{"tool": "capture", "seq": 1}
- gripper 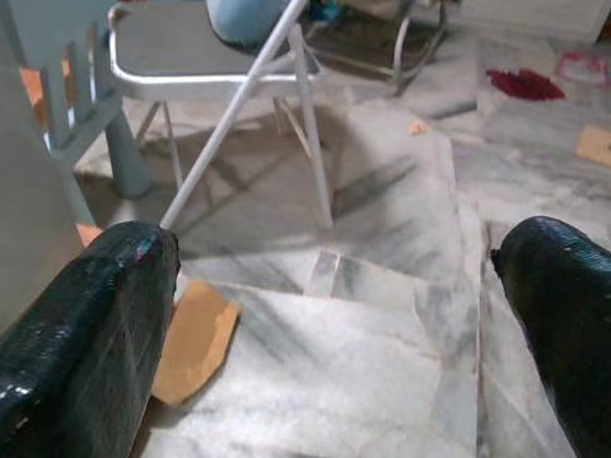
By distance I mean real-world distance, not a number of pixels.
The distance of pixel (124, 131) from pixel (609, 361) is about one hundred seventeen centimetres.
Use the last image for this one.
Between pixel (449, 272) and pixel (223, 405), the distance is fifty-five centimetres.
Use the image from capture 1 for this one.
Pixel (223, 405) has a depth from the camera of eighty-eight centimetres.
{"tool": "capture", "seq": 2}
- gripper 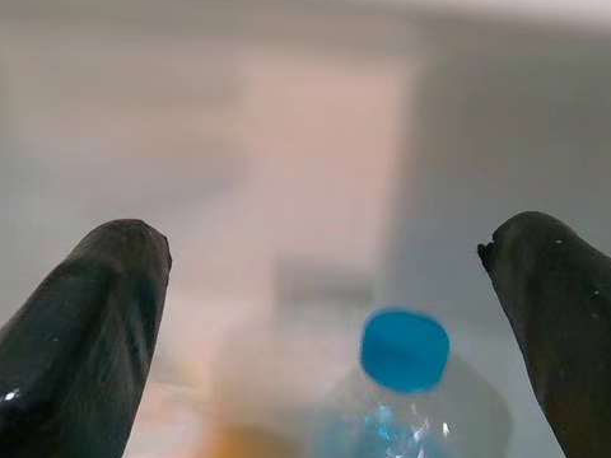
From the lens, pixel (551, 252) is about eight centimetres away.
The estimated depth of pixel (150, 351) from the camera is nine centimetres.
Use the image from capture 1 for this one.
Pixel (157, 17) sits one hundred two centimetres from the camera.
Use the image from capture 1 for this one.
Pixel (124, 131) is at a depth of one hundred thirteen centimetres.
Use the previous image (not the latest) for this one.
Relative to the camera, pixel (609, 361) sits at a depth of seven centimetres.
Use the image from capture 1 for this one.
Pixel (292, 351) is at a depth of ninety-six centimetres.
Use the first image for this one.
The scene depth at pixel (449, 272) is one hundred twelve centimetres.
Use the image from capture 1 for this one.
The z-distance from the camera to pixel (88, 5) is eighty-six centimetres.
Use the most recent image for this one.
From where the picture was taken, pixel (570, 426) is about eight centimetres away.
